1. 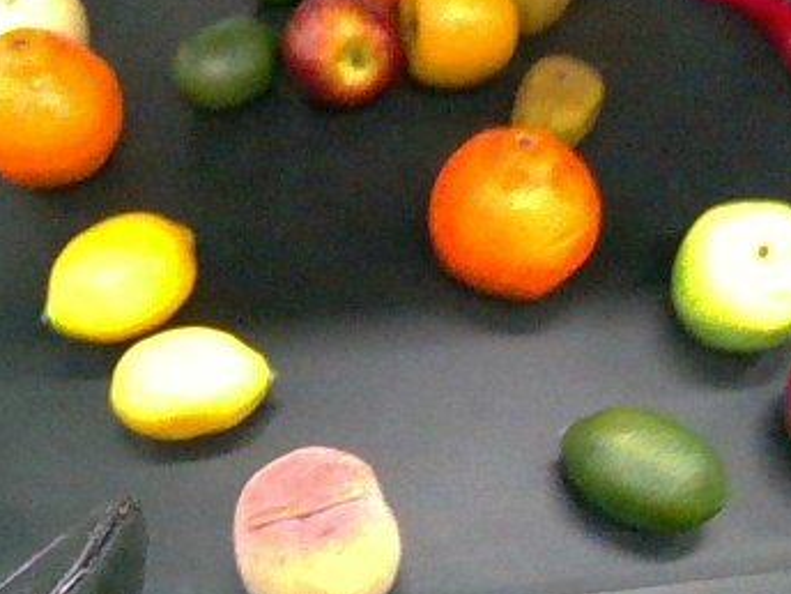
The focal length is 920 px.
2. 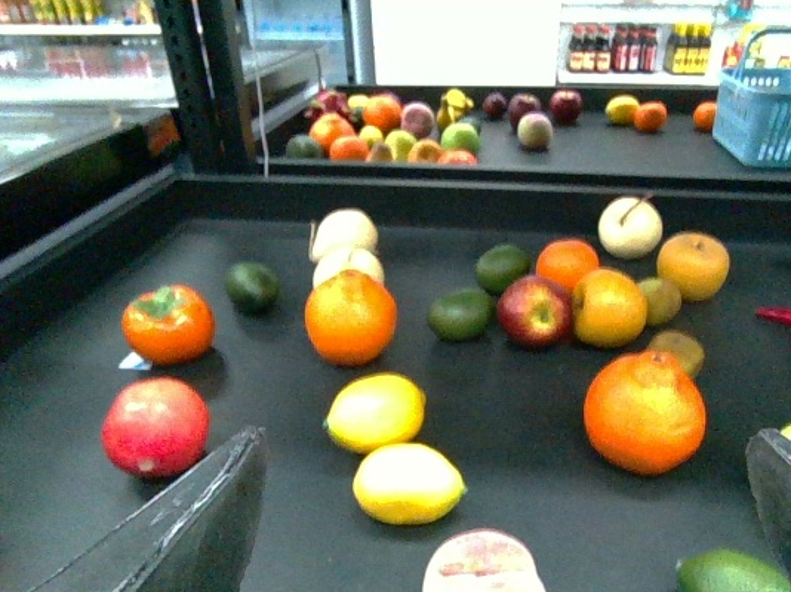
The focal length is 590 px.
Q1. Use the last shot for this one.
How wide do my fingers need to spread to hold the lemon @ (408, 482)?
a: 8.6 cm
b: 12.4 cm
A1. a: 8.6 cm

